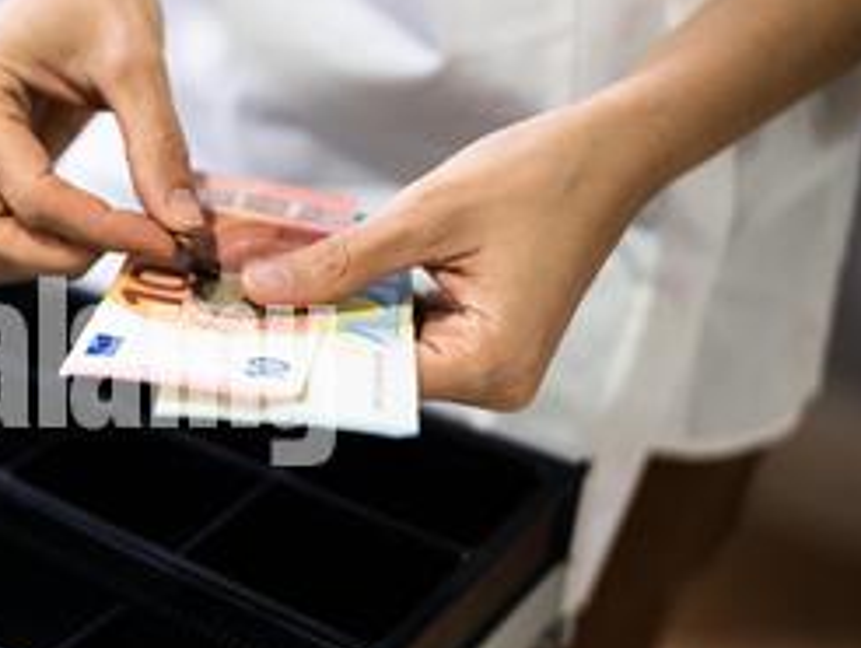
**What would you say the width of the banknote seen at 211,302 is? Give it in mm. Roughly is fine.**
62

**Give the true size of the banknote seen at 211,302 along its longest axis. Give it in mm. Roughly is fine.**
115

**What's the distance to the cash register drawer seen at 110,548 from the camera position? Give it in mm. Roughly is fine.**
856

